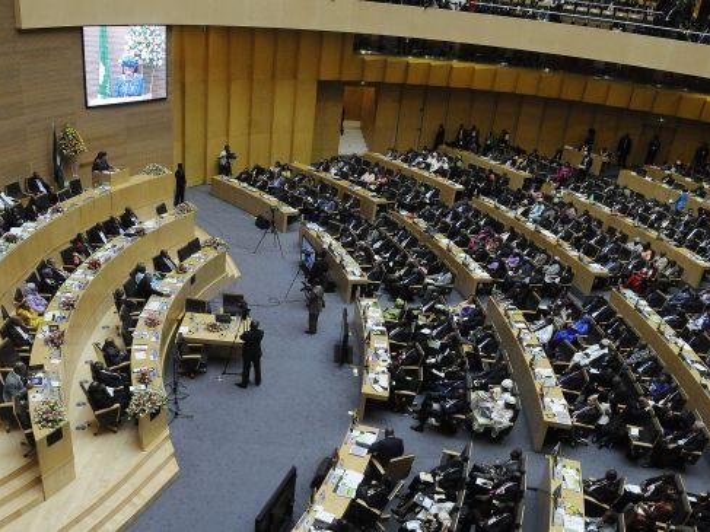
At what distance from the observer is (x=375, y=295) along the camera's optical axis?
644 inches

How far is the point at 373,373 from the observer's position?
11710 millimetres

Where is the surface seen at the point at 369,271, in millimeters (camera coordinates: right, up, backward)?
(331, -136, -16339)

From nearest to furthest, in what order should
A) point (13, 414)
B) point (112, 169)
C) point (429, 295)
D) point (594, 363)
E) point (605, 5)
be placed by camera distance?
1. point (13, 414)
2. point (594, 363)
3. point (429, 295)
4. point (112, 169)
5. point (605, 5)

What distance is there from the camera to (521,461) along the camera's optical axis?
377 inches

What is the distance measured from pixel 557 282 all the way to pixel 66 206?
11393 mm

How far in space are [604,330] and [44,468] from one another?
10966mm

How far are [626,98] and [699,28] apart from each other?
499cm

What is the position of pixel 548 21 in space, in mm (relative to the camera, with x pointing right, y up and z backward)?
(6425, 8148, -23696)

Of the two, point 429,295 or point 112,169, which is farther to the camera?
point 112,169

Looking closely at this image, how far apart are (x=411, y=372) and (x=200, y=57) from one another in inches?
582

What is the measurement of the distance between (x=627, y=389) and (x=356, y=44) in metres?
18.8

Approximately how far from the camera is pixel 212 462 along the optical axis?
10.2m

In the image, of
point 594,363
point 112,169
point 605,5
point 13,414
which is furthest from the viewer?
point 605,5

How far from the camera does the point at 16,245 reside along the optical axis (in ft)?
42.5

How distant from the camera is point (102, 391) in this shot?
9714 millimetres

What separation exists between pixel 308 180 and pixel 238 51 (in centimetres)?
521

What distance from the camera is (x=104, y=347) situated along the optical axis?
428 inches

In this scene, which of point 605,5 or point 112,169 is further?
point 605,5

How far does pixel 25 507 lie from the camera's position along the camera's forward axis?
335 inches

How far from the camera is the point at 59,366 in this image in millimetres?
9947

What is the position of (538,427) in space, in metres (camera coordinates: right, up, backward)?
(2.94, -2.60, -11.42)
